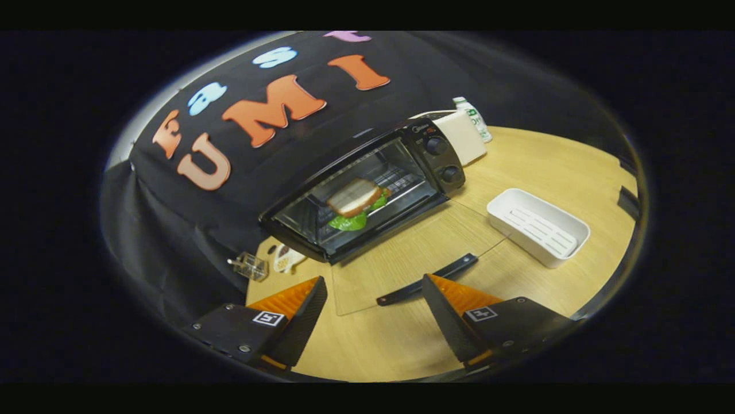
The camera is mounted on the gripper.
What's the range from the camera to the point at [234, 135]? 532 millimetres
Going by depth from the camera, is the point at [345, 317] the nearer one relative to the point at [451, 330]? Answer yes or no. No
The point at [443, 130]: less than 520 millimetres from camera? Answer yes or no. Yes
